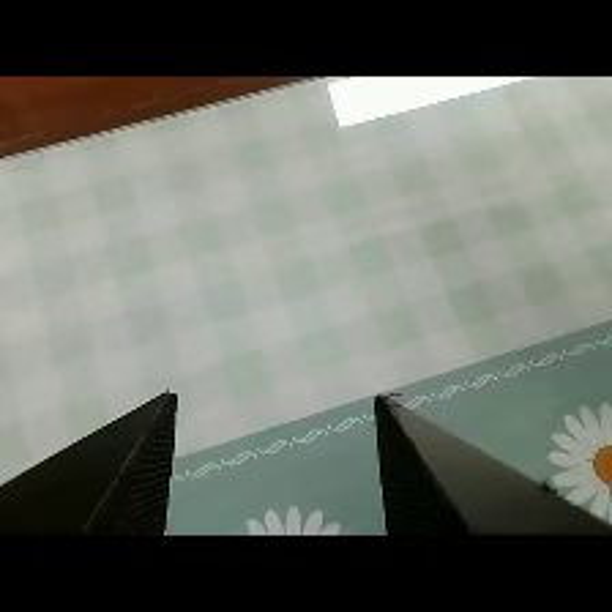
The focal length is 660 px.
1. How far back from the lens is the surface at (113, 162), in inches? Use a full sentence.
From the viewpoint of this photo, the surface at (113, 162) is 27.1 in away.
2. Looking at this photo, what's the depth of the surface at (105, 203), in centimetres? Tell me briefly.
The depth of the surface at (105, 203) is 67.3 cm.
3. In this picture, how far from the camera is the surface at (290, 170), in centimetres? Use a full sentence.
Relative to the camera, the surface at (290, 170) sits at a depth of 69.0 cm.
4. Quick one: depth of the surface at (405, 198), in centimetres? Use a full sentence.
From the viewpoint of this photo, the surface at (405, 198) is 68.3 cm away.
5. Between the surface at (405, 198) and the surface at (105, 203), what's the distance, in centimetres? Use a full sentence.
In the real scene, the surface at (405, 198) and the surface at (105, 203) are separated by 31.0 cm, point to point.
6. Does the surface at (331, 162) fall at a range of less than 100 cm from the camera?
Yes
